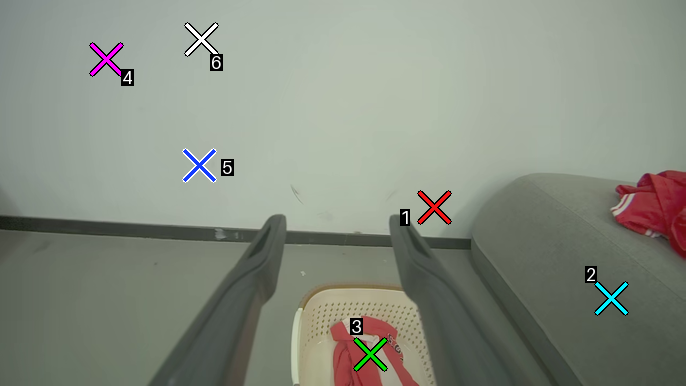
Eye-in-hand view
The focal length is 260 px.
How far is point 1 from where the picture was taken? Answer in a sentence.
In camera coordinates, point 1 has a depth of 0.783 meters.
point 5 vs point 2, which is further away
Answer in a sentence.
Comparing point 2 and point 5, the more distant object is point 5.
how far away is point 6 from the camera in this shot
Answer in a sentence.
The range from the camera to point 6 is 0.477 meters.
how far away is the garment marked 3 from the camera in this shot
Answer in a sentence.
The distance between the lens and the garment marked 3 is 0.506 meters.
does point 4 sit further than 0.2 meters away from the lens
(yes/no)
Yes.
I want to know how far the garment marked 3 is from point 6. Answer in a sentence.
The direct distance between the garment marked 3 and point 6 works out to 0.675 meters.
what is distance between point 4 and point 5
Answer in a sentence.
The Euclidean distance from point 4 to point 5 measures 0.263 meters.
